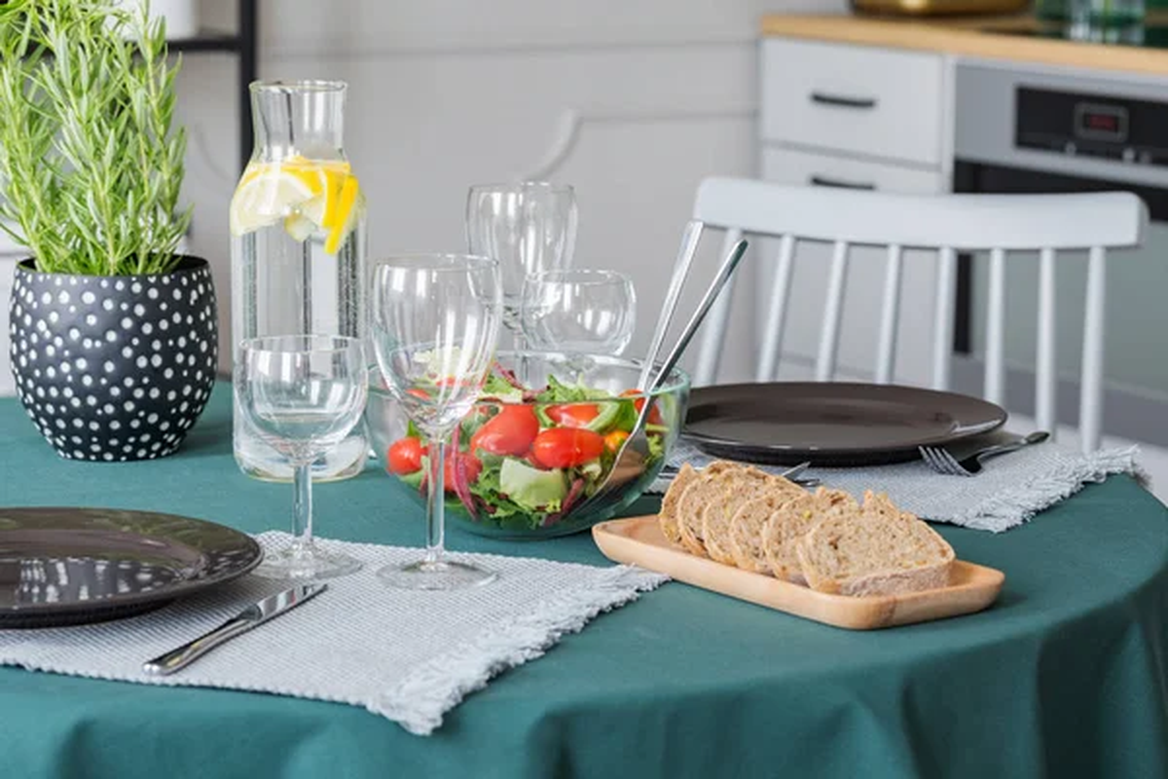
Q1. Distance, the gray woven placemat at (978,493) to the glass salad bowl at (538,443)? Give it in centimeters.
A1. Approximately 37.7 cm.

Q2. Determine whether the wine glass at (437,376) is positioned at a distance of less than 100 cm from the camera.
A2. no

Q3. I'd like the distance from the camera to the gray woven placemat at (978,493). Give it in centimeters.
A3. Roughly 223.3 cm.

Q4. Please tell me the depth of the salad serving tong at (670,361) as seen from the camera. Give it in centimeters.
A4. 213.0 cm.

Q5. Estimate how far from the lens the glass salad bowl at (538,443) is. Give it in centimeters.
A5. The camera is 204.4 cm from the glass salad bowl at (538,443).

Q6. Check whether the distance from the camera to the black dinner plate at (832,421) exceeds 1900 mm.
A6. yes

